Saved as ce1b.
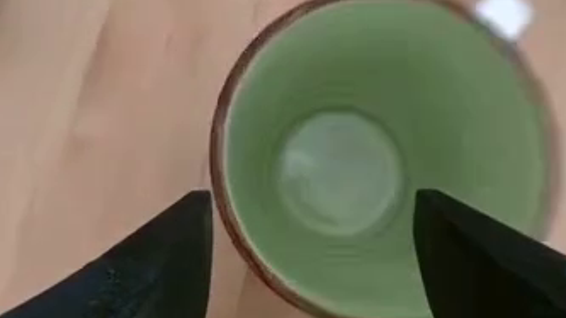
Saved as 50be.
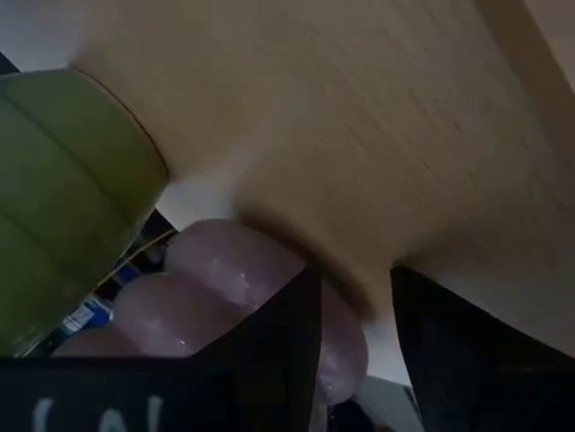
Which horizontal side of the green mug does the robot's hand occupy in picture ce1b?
left
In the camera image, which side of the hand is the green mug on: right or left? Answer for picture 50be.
left
